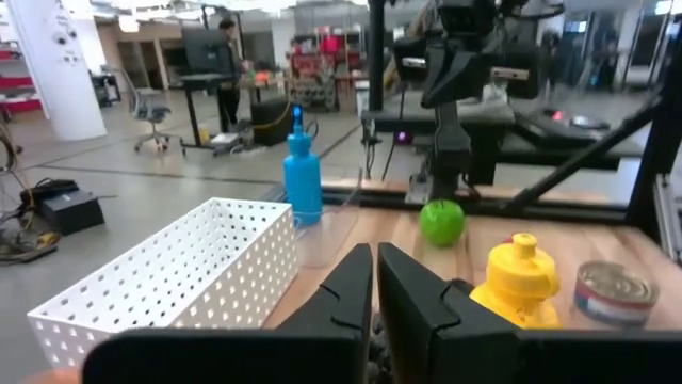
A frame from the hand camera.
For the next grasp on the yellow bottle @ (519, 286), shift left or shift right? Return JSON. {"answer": "right"}
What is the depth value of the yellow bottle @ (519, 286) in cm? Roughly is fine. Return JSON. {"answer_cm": 25}
